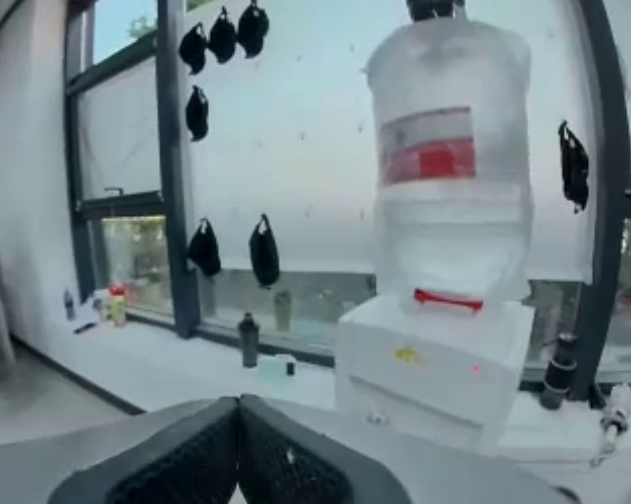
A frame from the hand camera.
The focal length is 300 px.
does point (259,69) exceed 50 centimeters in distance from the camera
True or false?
true
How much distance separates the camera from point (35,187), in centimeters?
131.4 centimeters
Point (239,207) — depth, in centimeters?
128.3 centimeters
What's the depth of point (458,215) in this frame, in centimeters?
43.5 centimeters
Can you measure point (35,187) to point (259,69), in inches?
58.8 inches
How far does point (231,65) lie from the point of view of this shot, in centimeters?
116.9 centimeters
